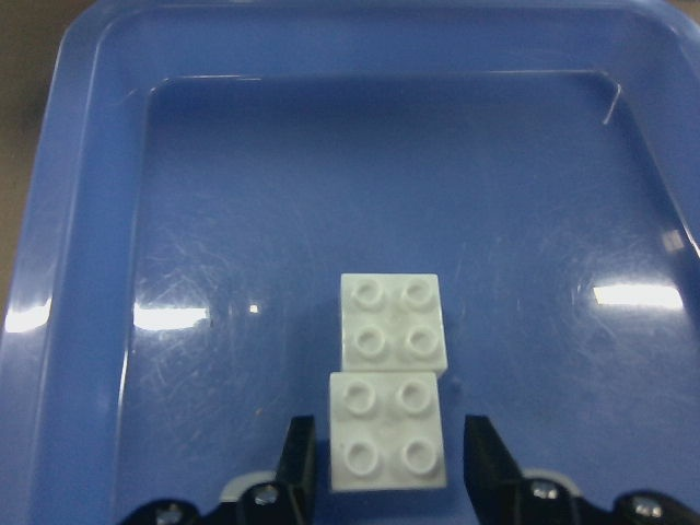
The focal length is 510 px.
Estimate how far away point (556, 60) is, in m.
0.24
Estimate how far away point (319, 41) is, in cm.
21.9
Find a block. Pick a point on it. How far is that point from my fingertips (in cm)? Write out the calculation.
Where the fingertips would meet: at (389, 445), depth ≈ 16.0 cm
Block: at (385, 412), depth ≈ 14.7 cm
Forward = object depth − fingertip depth = 14.7 − 16.0 = -1.3 cm
Right of the fingertips ≈ -0.2 cm
Down from the fingertips ≈ -1.4 cm
Total distance = √(forward² + right² + down²) = √((-1.3)² + (-0.2)² + (-1.4)²) = 1.9 cm
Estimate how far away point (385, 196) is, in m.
0.20
